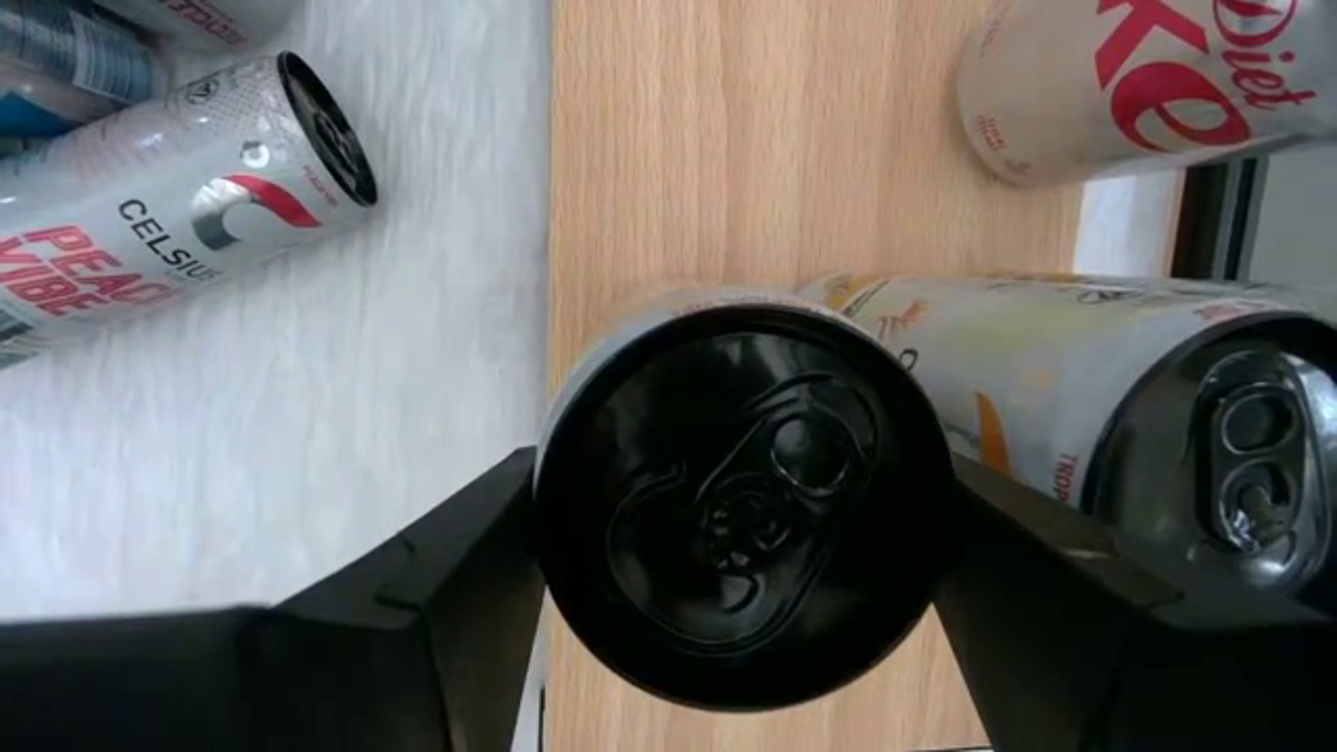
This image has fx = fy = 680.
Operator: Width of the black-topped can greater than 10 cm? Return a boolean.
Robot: False
